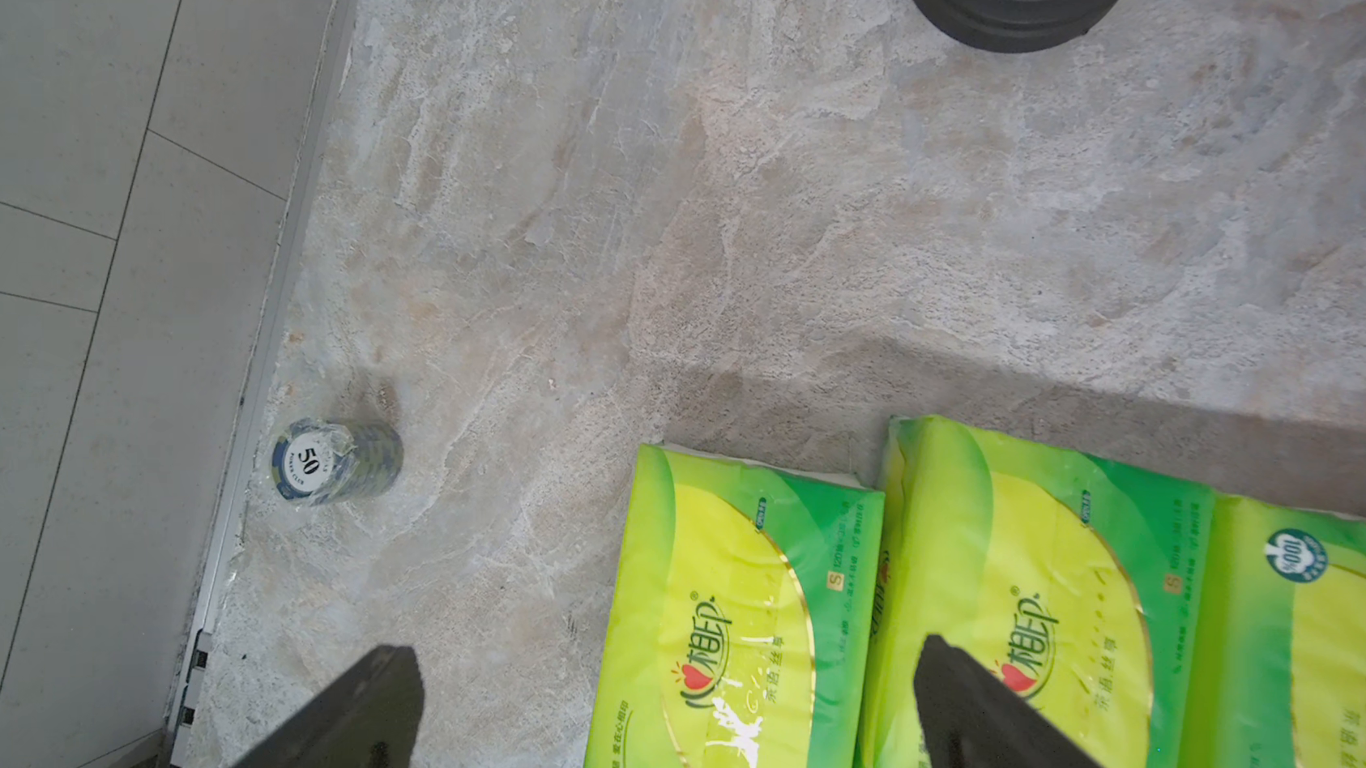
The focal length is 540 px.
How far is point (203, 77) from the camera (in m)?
0.312
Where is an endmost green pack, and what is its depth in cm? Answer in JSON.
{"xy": [732, 666], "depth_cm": 19.1}
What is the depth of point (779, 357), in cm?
26.8
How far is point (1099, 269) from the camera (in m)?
0.253
